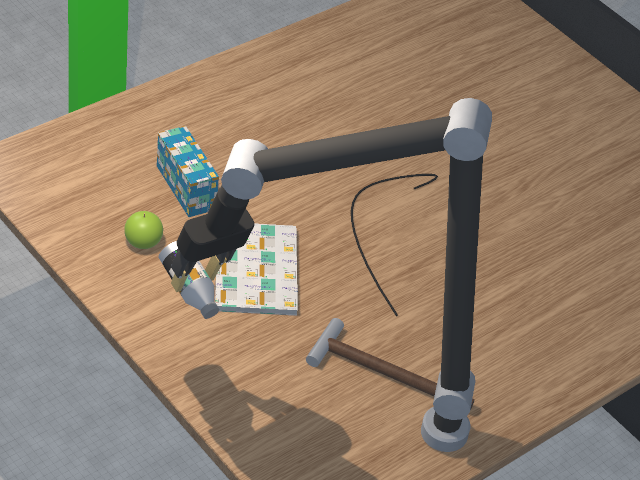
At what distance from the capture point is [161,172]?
3396 millimetres

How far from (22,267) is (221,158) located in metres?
1.19

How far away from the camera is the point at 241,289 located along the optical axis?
3.17 metres

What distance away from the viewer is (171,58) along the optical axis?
513.6 cm

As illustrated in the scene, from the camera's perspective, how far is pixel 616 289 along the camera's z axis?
3299 millimetres

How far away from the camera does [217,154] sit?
11.349 ft

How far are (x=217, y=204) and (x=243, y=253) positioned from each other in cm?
58.7

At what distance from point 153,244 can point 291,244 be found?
27.0cm

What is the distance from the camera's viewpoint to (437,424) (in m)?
2.95

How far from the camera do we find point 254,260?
323.2 centimetres

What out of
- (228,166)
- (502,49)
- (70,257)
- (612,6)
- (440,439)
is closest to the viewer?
(228,166)

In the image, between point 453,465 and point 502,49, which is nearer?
point 453,465

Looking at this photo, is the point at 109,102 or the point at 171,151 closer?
the point at 171,151

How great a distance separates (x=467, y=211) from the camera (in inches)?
101.83

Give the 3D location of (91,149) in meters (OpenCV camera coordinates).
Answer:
(-0.468, -0.185, 3.430)

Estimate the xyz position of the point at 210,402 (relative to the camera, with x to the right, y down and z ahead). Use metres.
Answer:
(-0.196, 0.290, 2.992)

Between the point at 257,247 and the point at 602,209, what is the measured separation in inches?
29.07

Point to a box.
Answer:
(186,170)
